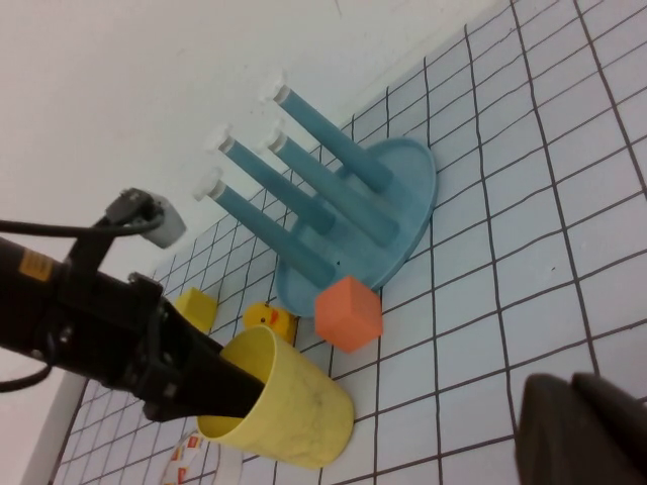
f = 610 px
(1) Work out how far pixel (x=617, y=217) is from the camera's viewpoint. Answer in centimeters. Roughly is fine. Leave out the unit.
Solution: 33
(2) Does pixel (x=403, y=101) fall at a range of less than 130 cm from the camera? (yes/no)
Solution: Yes.
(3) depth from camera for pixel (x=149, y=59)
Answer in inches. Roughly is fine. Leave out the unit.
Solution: 24
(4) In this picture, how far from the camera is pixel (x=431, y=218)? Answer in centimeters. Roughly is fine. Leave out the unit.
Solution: 44
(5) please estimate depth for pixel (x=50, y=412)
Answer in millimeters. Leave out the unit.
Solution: 799
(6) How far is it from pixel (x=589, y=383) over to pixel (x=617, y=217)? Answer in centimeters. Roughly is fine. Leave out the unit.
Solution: 25
